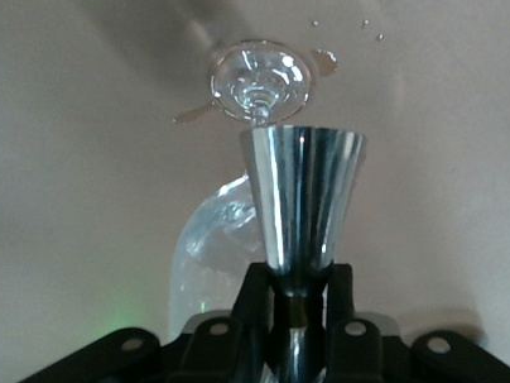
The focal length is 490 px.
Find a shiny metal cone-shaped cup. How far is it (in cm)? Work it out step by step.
Position in the image: (302, 168)
Edges: (302, 127), (302, 296)
Size in the image = 296 - 127 = 169 px
Physical size ~ 4.9 cm
Depth = focal length * physical size / size in the image = 490 * 4.9 / 169 = 14.2 cm
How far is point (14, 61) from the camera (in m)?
0.305
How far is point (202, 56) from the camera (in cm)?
31.4
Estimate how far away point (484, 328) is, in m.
0.629
